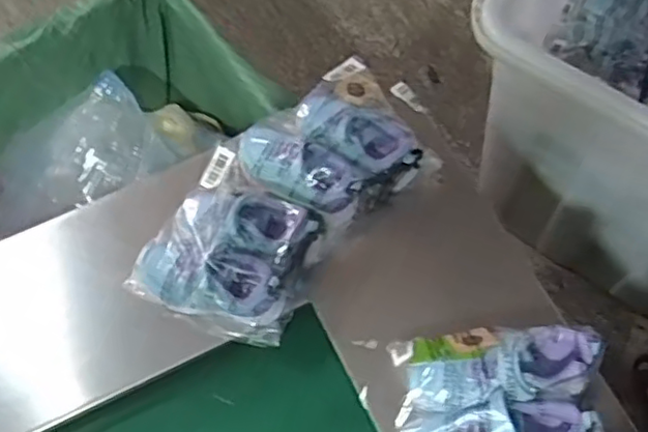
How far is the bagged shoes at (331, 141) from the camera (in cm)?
78.8
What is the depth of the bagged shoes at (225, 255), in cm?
75.5
